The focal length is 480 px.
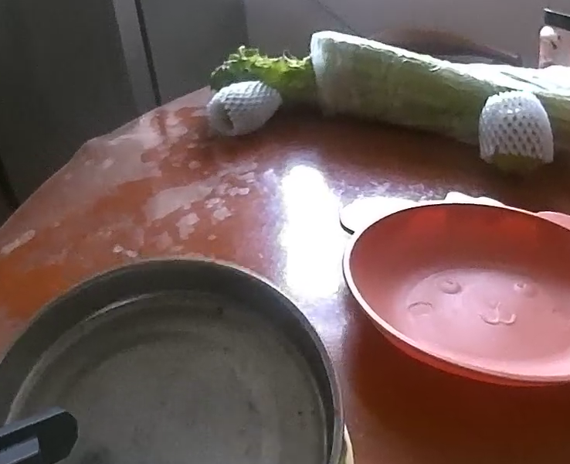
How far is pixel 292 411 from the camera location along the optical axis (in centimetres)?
14.8

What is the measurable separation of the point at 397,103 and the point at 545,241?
21.8 cm

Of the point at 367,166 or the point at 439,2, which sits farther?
the point at 439,2

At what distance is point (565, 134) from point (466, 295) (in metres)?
0.24

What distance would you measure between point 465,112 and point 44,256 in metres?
0.36

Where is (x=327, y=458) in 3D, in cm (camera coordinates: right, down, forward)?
(1.3, 6.6, 12.8)

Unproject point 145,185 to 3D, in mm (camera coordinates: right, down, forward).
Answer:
(-113, -42, 384)

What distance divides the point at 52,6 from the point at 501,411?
1009 millimetres

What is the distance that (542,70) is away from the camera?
40.2 cm

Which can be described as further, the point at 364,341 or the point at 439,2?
the point at 439,2

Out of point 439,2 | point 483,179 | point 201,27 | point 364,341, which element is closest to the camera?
point 364,341

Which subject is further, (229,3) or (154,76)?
(229,3)

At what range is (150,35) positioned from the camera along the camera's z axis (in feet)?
3.02

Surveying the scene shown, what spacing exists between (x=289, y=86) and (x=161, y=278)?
0.32 metres

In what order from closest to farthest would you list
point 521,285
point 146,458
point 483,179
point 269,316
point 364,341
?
point 146,458, point 269,316, point 364,341, point 521,285, point 483,179

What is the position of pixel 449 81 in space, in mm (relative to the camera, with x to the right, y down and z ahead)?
(139, -137, 383)

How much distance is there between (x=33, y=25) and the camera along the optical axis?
84.7 cm

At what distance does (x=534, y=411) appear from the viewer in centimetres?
17.3

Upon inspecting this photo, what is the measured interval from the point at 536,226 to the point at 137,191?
0.29m

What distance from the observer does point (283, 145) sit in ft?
1.39

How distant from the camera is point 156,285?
0.19 metres

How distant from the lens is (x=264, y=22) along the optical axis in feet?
4.50

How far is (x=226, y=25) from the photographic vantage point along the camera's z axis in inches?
49.32
